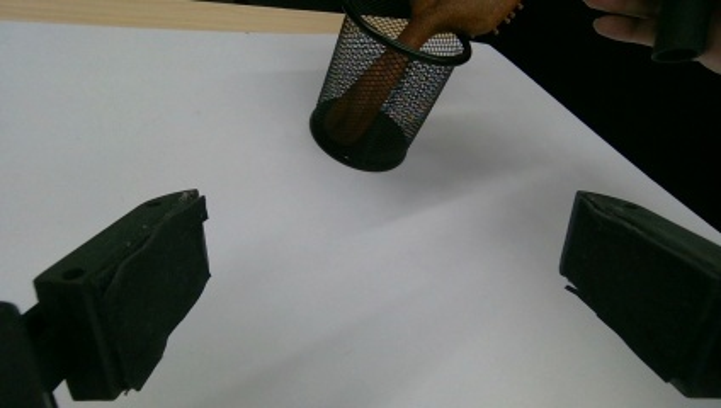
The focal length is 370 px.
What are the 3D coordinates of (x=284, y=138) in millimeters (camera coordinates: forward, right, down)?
(270, -54, -47)

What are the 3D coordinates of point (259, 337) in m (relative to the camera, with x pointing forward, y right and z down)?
(0.172, -0.047, 0.063)

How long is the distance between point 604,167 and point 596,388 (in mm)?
300

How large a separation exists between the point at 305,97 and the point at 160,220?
0.848ft

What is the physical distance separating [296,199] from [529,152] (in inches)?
10.87

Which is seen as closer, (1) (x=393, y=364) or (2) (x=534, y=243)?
(1) (x=393, y=364)

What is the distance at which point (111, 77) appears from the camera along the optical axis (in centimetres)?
24.9

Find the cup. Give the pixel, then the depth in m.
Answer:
(388,94), 0.230 m

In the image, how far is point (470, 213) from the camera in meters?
0.288

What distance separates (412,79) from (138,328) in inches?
7.77

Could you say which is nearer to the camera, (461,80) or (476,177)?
(476,177)

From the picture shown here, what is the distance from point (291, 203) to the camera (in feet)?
0.763

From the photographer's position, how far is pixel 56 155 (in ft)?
0.643

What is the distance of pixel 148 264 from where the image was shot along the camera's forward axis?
66 mm

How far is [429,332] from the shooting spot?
0.206 m

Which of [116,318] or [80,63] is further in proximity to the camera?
[80,63]

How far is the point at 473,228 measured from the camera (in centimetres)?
27.8

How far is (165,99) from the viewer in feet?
0.832
